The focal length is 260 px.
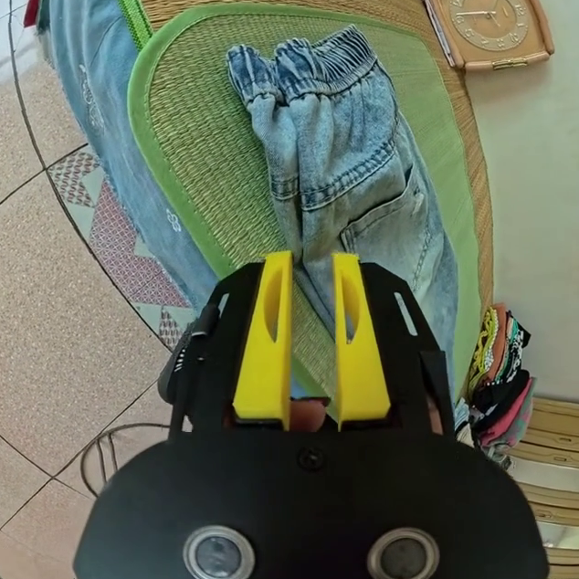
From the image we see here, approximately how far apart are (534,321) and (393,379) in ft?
4.80

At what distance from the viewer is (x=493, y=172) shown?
2.297 ft

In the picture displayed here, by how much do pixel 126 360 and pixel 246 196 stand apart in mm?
665

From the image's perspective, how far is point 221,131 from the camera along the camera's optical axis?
0.526ft

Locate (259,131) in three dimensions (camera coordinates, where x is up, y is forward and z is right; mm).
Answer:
(98, 142, -20)

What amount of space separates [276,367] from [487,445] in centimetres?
166.9

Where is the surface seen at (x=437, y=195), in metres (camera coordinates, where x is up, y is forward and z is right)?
(0.180, 0.429, 0.289)

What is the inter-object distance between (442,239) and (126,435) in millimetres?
942

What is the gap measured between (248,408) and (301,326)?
0.554 feet

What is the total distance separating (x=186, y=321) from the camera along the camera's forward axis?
71.9cm

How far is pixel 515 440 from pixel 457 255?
1169 mm

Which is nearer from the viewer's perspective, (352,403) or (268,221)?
(352,403)

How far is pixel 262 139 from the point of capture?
0.14m

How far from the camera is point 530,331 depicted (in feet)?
3.15

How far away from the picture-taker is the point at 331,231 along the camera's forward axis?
197mm

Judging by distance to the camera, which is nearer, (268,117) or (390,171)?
(268,117)

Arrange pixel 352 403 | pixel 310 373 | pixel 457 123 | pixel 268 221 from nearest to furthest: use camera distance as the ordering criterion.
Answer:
1. pixel 352 403
2. pixel 268 221
3. pixel 310 373
4. pixel 457 123

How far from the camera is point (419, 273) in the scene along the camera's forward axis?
0.35 metres

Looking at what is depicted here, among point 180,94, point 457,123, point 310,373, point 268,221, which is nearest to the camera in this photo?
point 180,94

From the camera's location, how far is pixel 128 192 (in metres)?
0.27

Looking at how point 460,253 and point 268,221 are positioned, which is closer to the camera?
point 268,221

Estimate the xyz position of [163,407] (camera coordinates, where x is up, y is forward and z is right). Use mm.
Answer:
(-365, 702, -391)

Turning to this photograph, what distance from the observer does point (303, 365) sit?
0.782 feet
